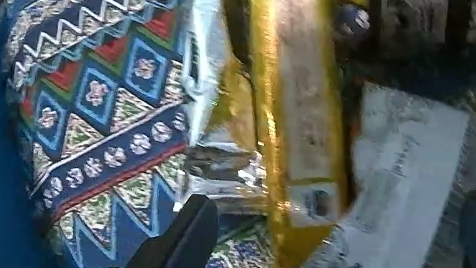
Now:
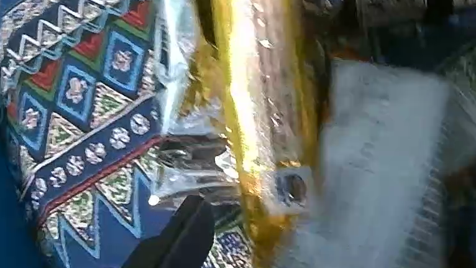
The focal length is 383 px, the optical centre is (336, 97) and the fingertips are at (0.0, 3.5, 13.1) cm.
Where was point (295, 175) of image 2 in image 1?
[322, 190]
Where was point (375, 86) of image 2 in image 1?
[406, 111]
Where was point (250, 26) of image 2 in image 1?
[286, 50]
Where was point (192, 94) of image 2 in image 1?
[221, 108]
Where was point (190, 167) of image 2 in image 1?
[215, 178]
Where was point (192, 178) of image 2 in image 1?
[216, 188]
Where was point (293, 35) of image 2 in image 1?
[325, 62]
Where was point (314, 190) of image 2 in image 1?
[339, 205]
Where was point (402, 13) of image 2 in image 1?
[420, 47]
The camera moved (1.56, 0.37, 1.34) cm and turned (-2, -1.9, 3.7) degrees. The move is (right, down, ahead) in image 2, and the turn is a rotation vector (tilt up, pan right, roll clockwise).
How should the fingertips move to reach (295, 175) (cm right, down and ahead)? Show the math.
Same point in image 1: (322, 190)
Lens distortion: small
Corrected for the turn = (322, 190) rotated by (2, 1.9, -3.7) degrees = (340, 176)
Parallax in x = 340 − 295 = 45 px
Pixels from centre = 340 − 336 = 4 px
Depth = (focal length × move right − pixels from centre × move ahead) ÷ parallax = (383 × 1.56 − 4 × 1.34) ÷ 45 = (597.48 − 5.36) ÷ 45 = 592.12 ÷ 45 = 13.2 cm
Right of the camera = (x − centre x) × depth ÷ focal length = (295 − 336) × 13.2 ÷ 383 = -1.4 cm
Down from the camera = (y − centre y) × depth ÷ focal length = (175 − 97) × 13.2 ÷ 383 = 2.7 cm
From the fingertips = (right, down, depth) − fingertips = (-1.4, 2.7, 13.2) − (0.0, 3.5, 13.1) = (-1.4, -0.8, 0.1) cm
Between the fingers? yes
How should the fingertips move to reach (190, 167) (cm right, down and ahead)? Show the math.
Same point in image 1: (215, 178)
Lens distortion: too large to triangulate
Estimated depth ≈ 15.4 cm
Right of the camera ≈ -6.3 cm
Down from the camera ≈ 3.0 cm
From the fingertips = (right, down, depth) − fingertips = (-6.3, 3.0, 15.4) − (0.0, 3.5, 13.1) = (-6.3, -0.5, 2.3) cm
Between the fingers? no
